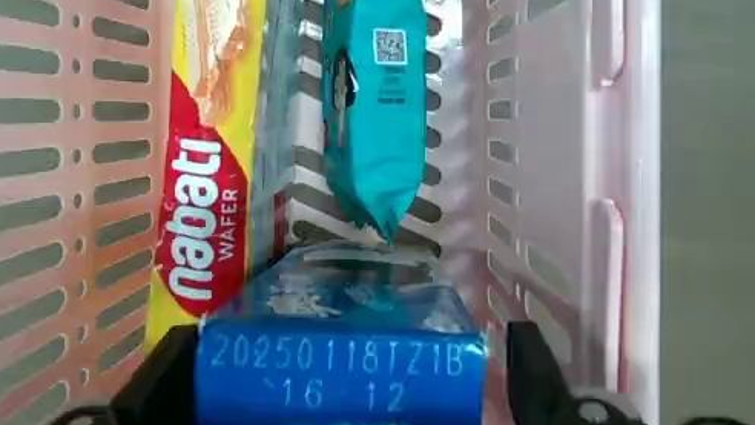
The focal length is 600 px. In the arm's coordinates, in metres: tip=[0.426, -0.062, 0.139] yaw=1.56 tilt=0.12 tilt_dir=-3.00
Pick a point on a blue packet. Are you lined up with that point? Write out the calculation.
Blue packet: at (341, 393)
Going straight down, the gripper lands at: (359, 333)
Error right in the image ≈ 0.000 m
Error up in the image ≈ 0.002 m
Image right, in the arm's axes = (cos(yaw), sin(yaw)) = (cos(1.56), sin(1.56)) = (0.011, 1.000)
Image up, in the arm's axes = (-sin(yaw), cos(yaw)) = (-1.000, 0.011)
Move = error right × image right + error up × image up = 0.000 × (0.011, 1.000) + 0.002 × (-1.000, 0.011) = (-0.002, 0.000) m
New position = tip + move = (0.426, -0.062) + (-0.002, 0.000) = (0.424, -0.062) m
Length of the move = √((-0.002)² + 0.000²) = 0.002 m
Lined up (within 0.02 m)? 0.002 < 0.02, so yes
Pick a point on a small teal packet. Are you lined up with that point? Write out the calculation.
Small teal packet: at (375, 98)
Going straight down, the gripper lands at: (359, 333)
Error right in the image ≈ 0.000 m
Error up in the image ≈ 0.066 m
Image right, in the arm's axes = (cos(yaw), sin(yaw)) = (cos(1.56), sin(1.56)) = (0.011, 1.000)
Image up, in the arm's axes = (-sin(yaw), cos(yaw)) = (-1.000, 0.011)
Move = error right × image right + error up × image up = 0.000 × (0.011, 1.000) + 0.066 × (-1.000, 0.011) = (-0.066, 0.001) m
New position = tip + move = (0.426, -0.062) + (-0.066, 0.001) = (0.360, -0.061) m
Length of the move = √((-0.066)² + 0.001²) = 0.066 m
Lined up (within 0.02 m)? 0.066 ≥ 0.02, so no
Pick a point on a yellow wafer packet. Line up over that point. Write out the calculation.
Yellow wafer packet: at (227, 62)
Going straight down, the gripper lands at: (359, 333)
Error right in the image ≈ -0.045 m
Error up in the image ≈ 0.077 m
Image right, in the arm's axes = (cos(yaw), sin(yaw)) = (cos(1.56), sin(1.56)) = (0.011, 1.000)
Image up, in the arm's axes = (-sin(yaw), cos(yaw)) = (-1.000, 0.011)
Move = error right × image right + error up × image up = -0.045 × (0.011, 1.000) + 0.077 × (-1.000, 0.011) = (-0.077, -0.044) m
New position = tip + move = (0.426, -0.062) + (-0.077, -0.044) = (0.349, -0.106) m
Length of the move = √((-0.077)² + (-0.044)²) = 0.089 m
Lined up already (within 0.02 m)? 0.089 ≥ 0.02, so no
